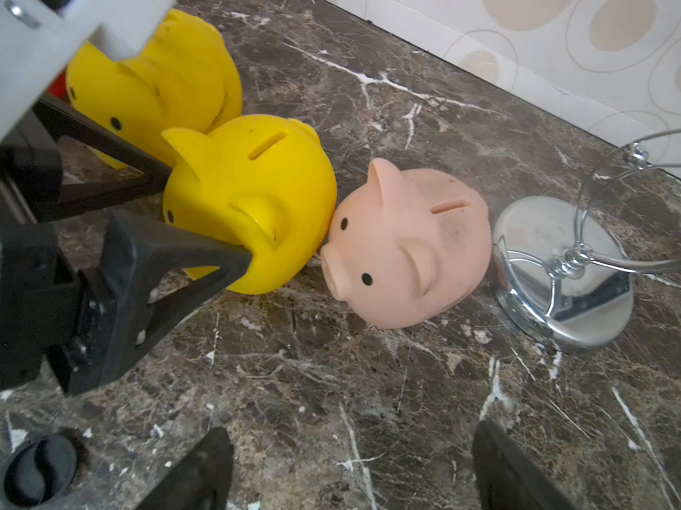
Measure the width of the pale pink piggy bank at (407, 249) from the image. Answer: 3.9 inches
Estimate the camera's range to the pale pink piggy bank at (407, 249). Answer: 7.4 inches
